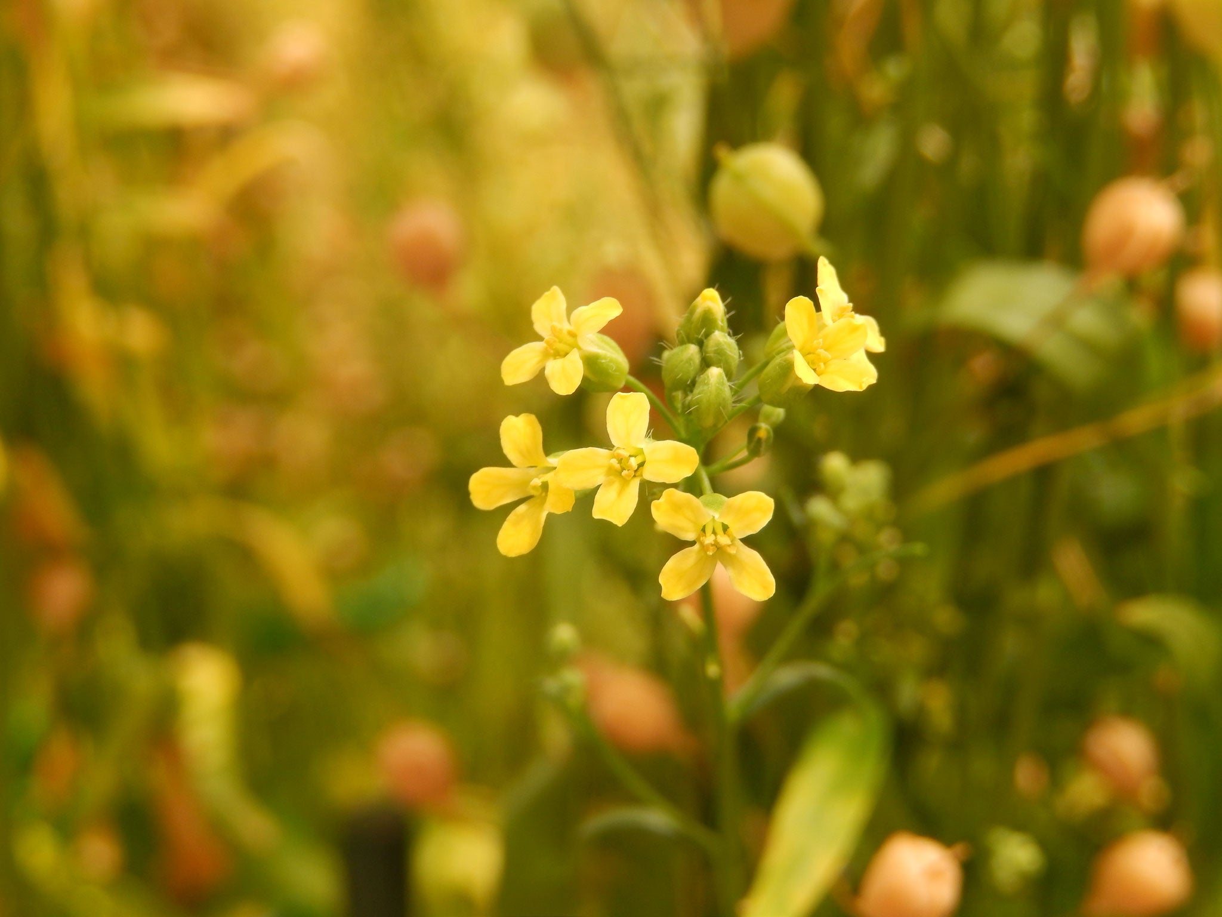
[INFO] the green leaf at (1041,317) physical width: 0.8 cm
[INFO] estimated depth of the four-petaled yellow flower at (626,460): 9.1 cm
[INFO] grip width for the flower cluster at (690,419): 2.5 cm
